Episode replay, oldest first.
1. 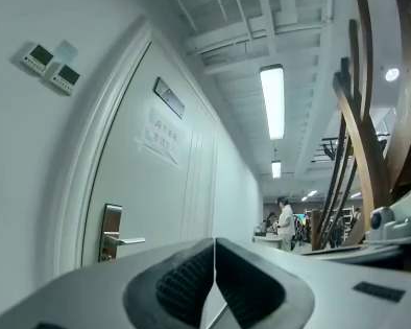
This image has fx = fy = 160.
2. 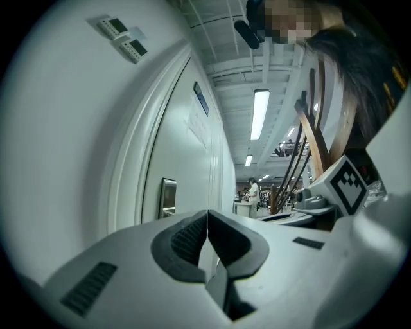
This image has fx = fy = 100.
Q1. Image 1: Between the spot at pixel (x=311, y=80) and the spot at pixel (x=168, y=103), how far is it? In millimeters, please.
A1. Estimated: 1551 mm.

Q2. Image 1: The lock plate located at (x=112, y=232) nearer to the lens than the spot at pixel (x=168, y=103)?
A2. yes

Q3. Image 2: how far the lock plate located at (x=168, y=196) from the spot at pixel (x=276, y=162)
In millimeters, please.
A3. ~3892 mm

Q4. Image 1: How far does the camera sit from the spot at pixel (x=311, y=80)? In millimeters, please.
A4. It's 1377 mm away.

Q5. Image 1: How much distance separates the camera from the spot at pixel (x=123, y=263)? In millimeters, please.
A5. Somewhere near 69 mm.

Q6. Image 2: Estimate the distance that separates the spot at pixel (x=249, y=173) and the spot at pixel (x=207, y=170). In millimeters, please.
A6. Approximately 3401 mm.

